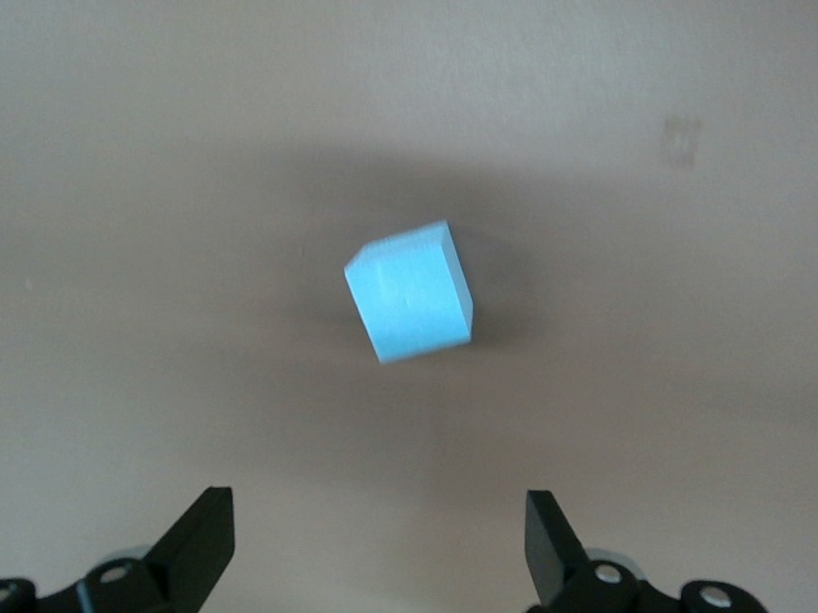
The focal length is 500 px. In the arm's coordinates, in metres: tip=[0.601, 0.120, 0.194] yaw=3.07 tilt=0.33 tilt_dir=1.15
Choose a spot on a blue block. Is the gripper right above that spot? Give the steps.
Blue block: pixel (409, 308)
Spot straight below the gripper: (422, 325)
Gap right in the image: about -0.007 m
Gap up in the image: about 0.011 m
Image right, in the arm's axes = (cos(yaw), sin(yaw)) = (cos(3.07), sin(3.07)) = (-0.997, 0.072)
Image up, in the arm's axes = (-sin(yaw), cos(yaw)) = (-0.072, -0.997)
Move = gap right * image right + gap up * image up = -0.007 * (-0.997, 0.072) + 0.011 * (-0.072, -0.997) = (0.006, -0.011) m
Target = tip + move = (0.601, 0.120) + (0.006, -0.011) = (0.607, 0.109) m
Length of the move = sqrt(0.006^2 + (-0.011)^2) = 0.013 m
Lined up (within 0.02 m)? 0.013 < 0.02, so yes
